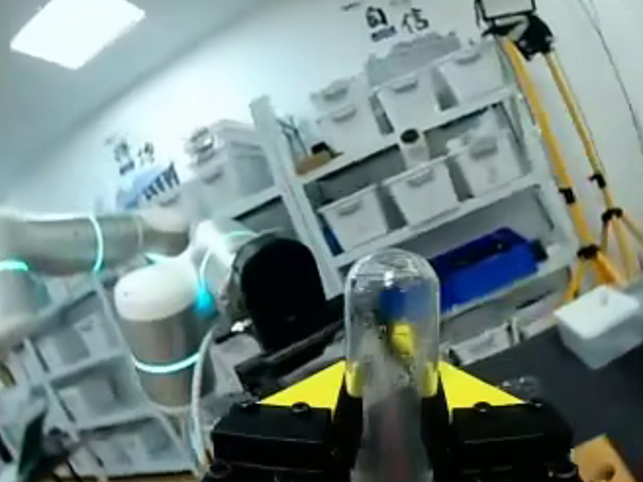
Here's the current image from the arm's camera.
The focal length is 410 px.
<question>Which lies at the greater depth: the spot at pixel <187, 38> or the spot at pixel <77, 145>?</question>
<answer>The spot at pixel <77, 145> is further.</answer>
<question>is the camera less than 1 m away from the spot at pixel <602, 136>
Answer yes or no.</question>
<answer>no</answer>
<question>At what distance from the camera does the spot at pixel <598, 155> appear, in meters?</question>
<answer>It's roughly 2.00 m from the lens.</answer>
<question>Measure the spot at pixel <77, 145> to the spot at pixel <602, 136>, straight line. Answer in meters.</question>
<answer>roughly 3.80 m</answer>
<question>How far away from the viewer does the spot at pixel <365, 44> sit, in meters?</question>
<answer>2.30 m, roughly.</answer>
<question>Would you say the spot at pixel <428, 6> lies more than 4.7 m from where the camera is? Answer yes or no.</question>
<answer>no</answer>
